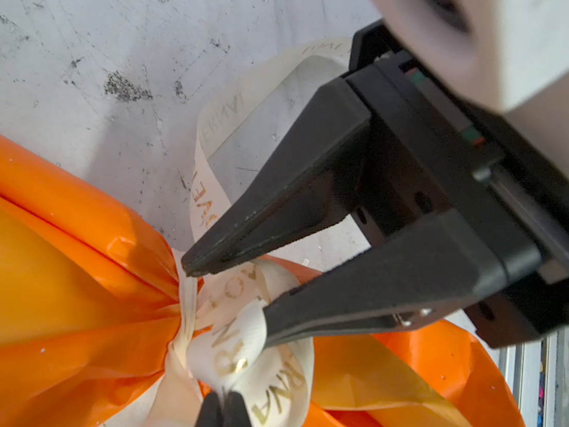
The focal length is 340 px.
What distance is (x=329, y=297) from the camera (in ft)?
0.338

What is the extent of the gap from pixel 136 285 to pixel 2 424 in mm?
61

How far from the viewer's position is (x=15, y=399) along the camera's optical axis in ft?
0.328

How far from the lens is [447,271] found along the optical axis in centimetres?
9.4

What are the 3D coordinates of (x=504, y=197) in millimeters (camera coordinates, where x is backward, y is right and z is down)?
(-103, 57, -4)

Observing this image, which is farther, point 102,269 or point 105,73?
point 105,73

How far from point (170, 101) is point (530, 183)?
177mm

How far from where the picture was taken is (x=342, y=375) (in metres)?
0.145

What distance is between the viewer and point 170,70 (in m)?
0.208

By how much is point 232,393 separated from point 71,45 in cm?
19.4

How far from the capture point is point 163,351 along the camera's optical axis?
140 millimetres

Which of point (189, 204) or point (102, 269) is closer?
point (102, 269)

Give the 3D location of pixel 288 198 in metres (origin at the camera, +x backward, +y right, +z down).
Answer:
(-0.117, 0.000, -0.005)

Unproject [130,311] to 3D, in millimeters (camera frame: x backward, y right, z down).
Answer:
(-131, -62, 37)

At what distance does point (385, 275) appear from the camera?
3.91 inches

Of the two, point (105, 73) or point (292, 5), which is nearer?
point (105, 73)

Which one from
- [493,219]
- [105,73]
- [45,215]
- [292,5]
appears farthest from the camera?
[292,5]

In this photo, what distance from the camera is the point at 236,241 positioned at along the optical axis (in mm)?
121

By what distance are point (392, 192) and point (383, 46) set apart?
0.155 ft

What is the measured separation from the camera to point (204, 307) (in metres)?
0.141

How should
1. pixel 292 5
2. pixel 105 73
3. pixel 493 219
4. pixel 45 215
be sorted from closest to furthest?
1. pixel 493 219
2. pixel 45 215
3. pixel 105 73
4. pixel 292 5

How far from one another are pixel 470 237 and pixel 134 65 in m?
0.192

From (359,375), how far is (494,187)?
8.3cm
